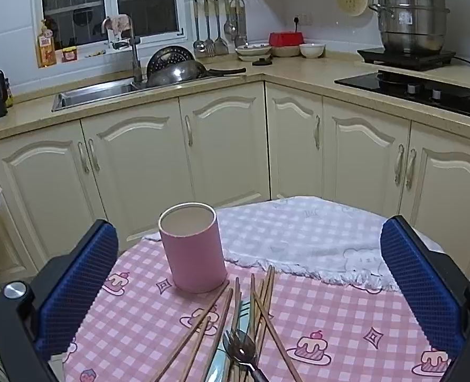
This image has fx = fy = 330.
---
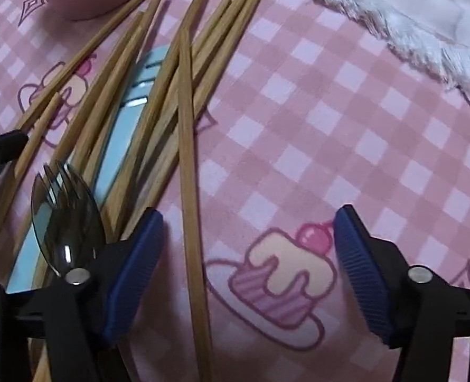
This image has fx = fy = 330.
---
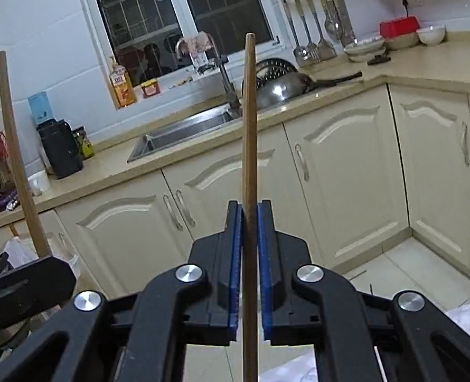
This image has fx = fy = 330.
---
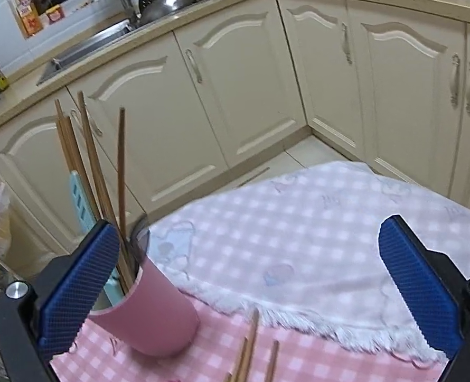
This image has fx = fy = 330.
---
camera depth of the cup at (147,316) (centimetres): 25.4
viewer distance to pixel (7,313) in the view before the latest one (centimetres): 9.1
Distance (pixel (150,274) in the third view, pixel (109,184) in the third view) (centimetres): 38.1
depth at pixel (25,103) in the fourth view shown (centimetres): 94.5
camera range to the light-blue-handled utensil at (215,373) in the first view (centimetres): 33.7
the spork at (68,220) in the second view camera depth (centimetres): 11.6
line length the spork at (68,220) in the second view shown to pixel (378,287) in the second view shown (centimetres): 11.0
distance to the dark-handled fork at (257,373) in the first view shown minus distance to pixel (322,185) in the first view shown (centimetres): -103.4
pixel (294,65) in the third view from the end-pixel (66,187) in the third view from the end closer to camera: pixel (66,187) in the third view from the end
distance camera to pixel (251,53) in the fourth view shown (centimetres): 119.6
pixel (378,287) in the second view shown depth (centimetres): 8.0
